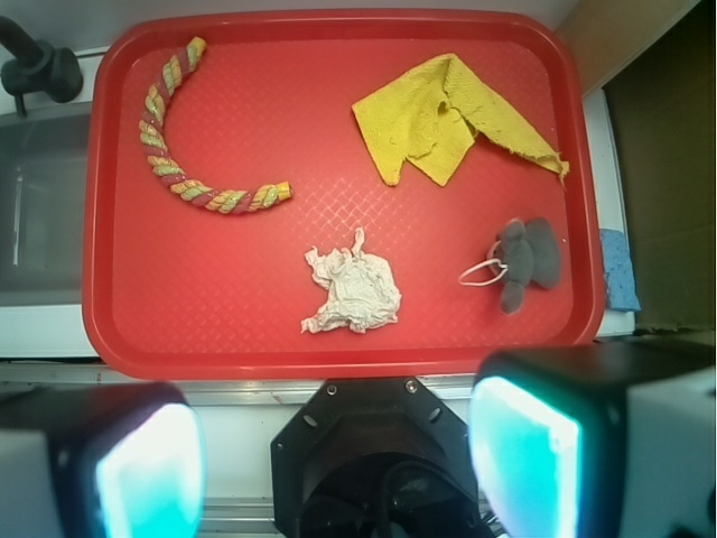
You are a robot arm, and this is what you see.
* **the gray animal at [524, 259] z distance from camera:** 26.3 cm.
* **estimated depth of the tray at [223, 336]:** 29.4 cm.
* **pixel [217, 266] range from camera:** 29.9 cm.
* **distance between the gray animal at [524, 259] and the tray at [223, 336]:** 23.7 cm.
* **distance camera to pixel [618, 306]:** 29.0 cm.
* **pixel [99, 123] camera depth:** 30.0 cm.
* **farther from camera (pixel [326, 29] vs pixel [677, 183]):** Pixel [326, 29].
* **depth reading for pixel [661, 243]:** 28.1 cm.
